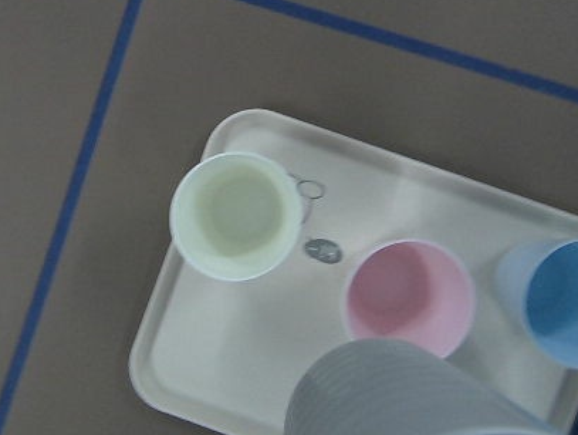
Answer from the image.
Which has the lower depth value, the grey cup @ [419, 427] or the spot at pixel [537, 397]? That would be the grey cup @ [419, 427].
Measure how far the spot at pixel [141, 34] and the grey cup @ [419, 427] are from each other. Around 15.7 in, point to point.
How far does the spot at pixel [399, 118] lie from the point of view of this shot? 18.6 in or so.
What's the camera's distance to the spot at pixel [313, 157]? It's about 18.5 in away.
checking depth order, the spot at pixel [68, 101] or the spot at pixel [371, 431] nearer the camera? The spot at pixel [371, 431], I think.
